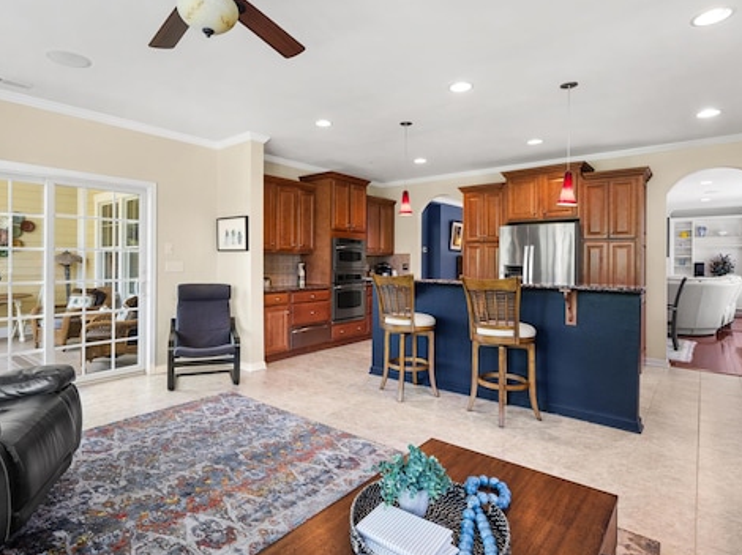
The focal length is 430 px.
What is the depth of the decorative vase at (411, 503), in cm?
132.8
